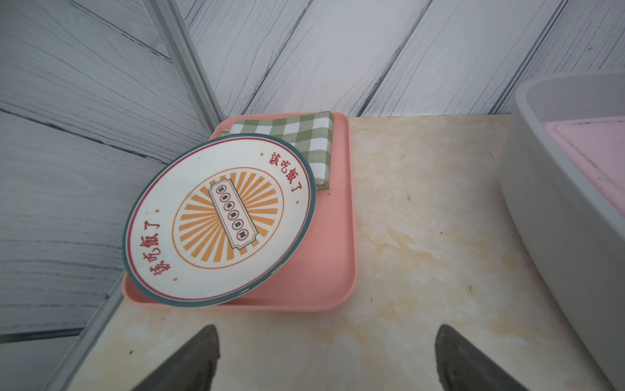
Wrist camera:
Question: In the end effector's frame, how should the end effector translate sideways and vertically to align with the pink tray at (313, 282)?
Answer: The alignment correction needed for the pink tray at (313, 282) in the gripper's own frame is 5 mm to the left and 61 mm down.

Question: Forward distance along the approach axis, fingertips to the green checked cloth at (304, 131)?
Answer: 276 mm along the approach axis.

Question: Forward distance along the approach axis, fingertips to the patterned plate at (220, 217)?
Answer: 148 mm along the approach axis.

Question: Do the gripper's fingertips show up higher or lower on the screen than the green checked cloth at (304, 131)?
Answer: The gripper's fingertips are lower in the picture.

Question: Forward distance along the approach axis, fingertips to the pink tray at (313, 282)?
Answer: 86 mm along the approach axis.

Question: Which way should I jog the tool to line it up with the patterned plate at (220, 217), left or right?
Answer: It's left for the patterned plate at (220, 217).

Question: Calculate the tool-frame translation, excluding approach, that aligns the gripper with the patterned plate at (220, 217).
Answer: The alignment correction needed for the patterned plate at (220, 217) in the tool frame is 109 mm to the left and 33 mm down.

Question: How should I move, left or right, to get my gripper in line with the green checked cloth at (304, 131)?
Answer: Left, as far as I can tell.

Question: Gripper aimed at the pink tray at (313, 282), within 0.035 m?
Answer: Nope

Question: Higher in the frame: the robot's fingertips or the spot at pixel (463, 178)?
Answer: In the frame, the spot at pixel (463, 178) appears higher than the robot's fingertips.

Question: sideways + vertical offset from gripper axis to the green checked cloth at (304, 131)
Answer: Go 21 mm to the left and 33 mm up.

